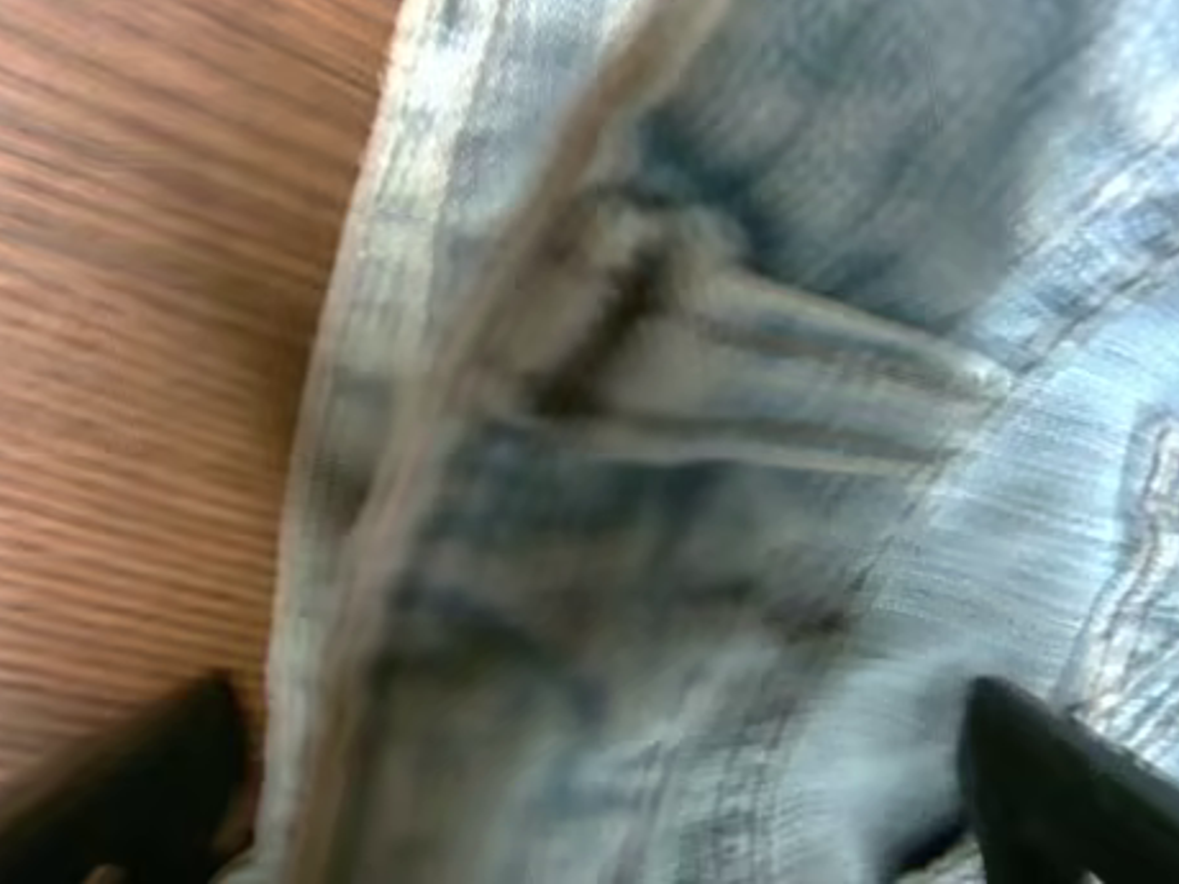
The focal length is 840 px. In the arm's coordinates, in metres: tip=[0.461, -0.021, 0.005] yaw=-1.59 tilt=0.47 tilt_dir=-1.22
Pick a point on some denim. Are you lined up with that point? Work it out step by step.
Denim: pixel (908, 406)
Where the gripper would land: (548, 660)
Offset right in the picture ≈ 0.052 m
Offset up in the picture ≈ 0.030 m
Picture right, in the arm's axes = (cos(yaw), sin(yaw)) = (cos(-1.59), sin(-1.59)) = (-0.019, -1.000)
Picture up, in the arm's axes = (-sin(yaw), cos(yaw)) = (1.000, -0.019)
Move = offset right * picture right + offset up * picture up = 0.052 * (-0.019, -1.000) + 0.030 * (1.000, -0.019) = (0.029, -0.053) m
New position = tip + move = (0.461, -0.021) + (0.029, -0.053) = (0.490, -0.074) m
Distance to move = sqrt(0.029^2 + (-0.053)^2) = 0.060 m
Lined up (within 0.02 m)? 0.060 >= 0.02, so no
